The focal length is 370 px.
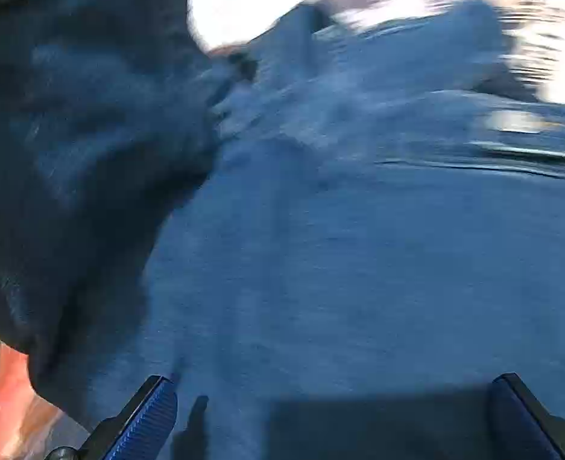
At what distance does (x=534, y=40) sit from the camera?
0.656 ft

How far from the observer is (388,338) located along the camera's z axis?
120 mm

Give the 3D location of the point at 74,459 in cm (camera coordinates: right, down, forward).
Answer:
(-5.0, 4.9, 6.3)

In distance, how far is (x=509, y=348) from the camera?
0.098m

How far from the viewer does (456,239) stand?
0.128 m

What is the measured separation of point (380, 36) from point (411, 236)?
0.480ft

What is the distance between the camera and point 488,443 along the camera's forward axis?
0.281 feet

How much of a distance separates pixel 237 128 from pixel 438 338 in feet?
0.539

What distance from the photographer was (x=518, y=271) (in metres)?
0.111

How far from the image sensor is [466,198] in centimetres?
13.6

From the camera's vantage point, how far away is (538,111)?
0.134 meters

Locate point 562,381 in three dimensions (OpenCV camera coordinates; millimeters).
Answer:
(85, 45, 83)

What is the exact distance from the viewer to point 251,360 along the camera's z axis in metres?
0.134

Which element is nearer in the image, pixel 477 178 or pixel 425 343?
pixel 425 343

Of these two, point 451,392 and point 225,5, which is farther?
point 225,5

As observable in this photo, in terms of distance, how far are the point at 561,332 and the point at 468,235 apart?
0.168 ft

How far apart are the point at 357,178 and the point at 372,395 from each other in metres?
0.095

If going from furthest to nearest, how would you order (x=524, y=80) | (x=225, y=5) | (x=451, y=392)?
1. (x=225, y=5)
2. (x=524, y=80)
3. (x=451, y=392)

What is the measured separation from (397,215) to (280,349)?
7.1cm

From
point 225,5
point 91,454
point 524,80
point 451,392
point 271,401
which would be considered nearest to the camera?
point 91,454

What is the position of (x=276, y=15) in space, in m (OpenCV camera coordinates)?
(-0.014, -0.241, 0.368)

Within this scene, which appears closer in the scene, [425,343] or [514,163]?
[425,343]

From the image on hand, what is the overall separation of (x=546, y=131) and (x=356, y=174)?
0.091 metres
